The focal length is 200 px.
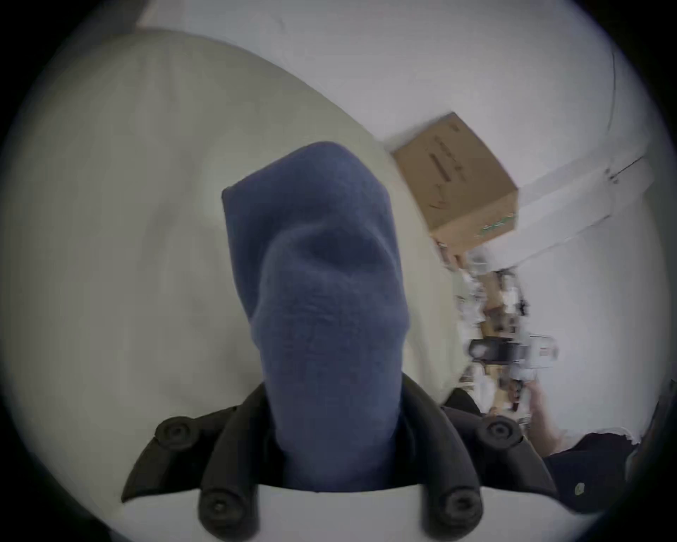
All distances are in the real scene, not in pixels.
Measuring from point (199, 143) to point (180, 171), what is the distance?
6.6 cm

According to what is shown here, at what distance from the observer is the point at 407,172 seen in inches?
39.42

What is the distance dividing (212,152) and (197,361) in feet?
0.847

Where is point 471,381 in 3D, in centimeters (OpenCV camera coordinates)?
(71.6, 59.3, 82.1)

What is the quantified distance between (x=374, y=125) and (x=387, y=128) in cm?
8.1

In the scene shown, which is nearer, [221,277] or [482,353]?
[221,277]

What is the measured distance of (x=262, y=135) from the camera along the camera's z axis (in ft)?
0.956

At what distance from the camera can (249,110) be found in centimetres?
28.8

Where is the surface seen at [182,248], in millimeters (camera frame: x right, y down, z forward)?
(-151, -23, 154)

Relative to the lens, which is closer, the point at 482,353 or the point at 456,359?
the point at 482,353

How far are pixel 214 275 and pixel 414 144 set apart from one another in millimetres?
1241

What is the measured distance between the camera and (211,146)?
20.8 centimetres

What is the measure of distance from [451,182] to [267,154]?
0.888 metres

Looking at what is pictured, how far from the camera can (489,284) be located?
1.512 metres

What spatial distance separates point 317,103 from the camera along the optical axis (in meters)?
0.572

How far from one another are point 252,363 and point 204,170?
0.233 meters

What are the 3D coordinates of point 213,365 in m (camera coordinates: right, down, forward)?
(-0.110, 0.082, 0.141)

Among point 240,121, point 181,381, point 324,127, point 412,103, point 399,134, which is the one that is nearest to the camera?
point 181,381

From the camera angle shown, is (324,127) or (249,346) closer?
(249,346)

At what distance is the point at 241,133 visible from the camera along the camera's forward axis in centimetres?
25.7

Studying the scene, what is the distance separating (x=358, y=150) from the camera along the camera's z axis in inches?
24.28

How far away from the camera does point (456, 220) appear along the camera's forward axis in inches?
31.45

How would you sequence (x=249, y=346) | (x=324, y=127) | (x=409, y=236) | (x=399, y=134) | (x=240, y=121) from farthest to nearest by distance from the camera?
(x=399, y=134) → (x=409, y=236) → (x=324, y=127) → (x=240, y=121) → (x=249, y=346)
